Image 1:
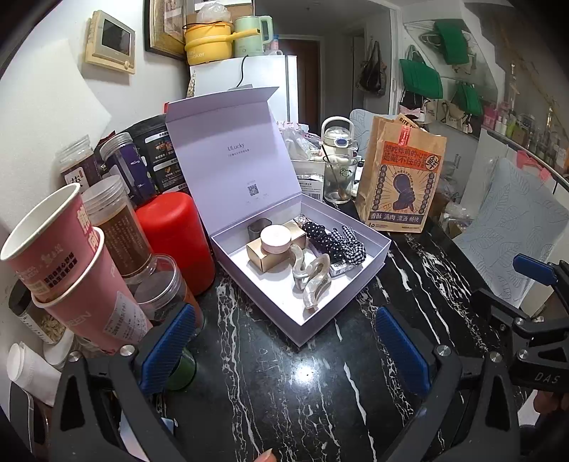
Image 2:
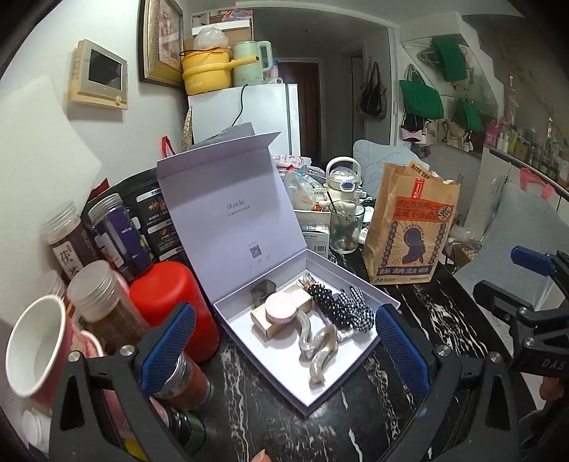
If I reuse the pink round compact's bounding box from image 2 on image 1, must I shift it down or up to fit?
up
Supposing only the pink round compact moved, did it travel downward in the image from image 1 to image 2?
yes
